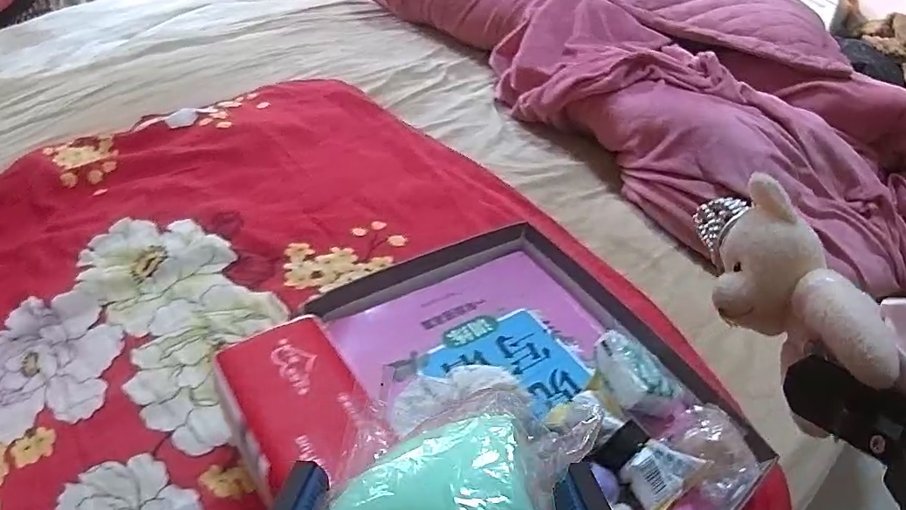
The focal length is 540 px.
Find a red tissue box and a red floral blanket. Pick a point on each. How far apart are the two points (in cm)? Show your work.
Red tissue box: pixel (293, 400), depth: about 27.1 cm
Red floral blanket: pixel (3, 412), depth: about 31.8 cm
Offset across the image: about 27.5 cm
Depth offset = 31.8 - 27.1 = 4.7 cm
Distance = sqrt(offset across the image^2 + depth offset^2) = sqrt(27.5^2 + 4.7^2) = 27.9 cm
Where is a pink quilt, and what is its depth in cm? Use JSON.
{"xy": [706, 77], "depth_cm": 55.8}
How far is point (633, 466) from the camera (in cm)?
32.1
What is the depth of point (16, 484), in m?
0.281
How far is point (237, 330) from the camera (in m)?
0.398
